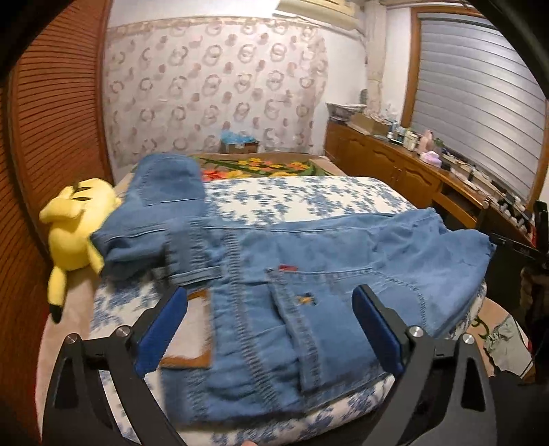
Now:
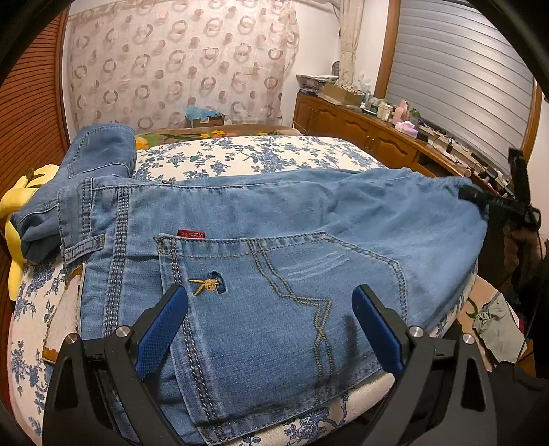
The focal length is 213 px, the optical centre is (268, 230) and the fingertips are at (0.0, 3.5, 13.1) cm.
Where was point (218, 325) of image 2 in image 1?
[320, 327]
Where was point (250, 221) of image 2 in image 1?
[322, 258]
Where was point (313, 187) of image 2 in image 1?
[362, 232]
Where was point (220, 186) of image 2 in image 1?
[297, 231]
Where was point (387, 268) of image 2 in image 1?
[413, 293]
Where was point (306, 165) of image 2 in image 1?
[350, 208]
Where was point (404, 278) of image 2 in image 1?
[424, 299]
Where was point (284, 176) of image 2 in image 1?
[339, 222]
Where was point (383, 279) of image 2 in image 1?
[410, 299]
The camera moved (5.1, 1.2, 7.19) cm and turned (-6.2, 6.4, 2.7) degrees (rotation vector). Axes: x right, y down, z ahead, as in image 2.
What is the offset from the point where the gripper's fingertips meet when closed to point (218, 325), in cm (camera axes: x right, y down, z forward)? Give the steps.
Same point in image 1: (320, 327)
Lens distortion: too large to triangulate
Estimated depth ≈ 10.0 cm
Right of the camera ≈ -2.6 cm
Down from the camera ≈ 4.9 cm
Offset = (right, down, depth) − fingertips = (-2.6, 4.9, 10.0) − (0.0, 3.5, 13.1) = (-2.6, 1.4, -3.1) cm
Between the fingers? maybe
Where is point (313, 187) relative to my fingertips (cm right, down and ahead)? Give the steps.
Same point in image 1: (362, 232)
Lens distortion: too large to triangulate
Estimated depth ≈ 22.0 cm
Right of the camera ≈ 4.7 cm
Down from the camera ≈ -4.6 cm
Offset = (right, down, depth) − fingertips = (4.7, -4.6, 22.0) − (0.0, 3.5, 13.1) = (4.7, -8.1, 8.9) cm
Between the fingers? no
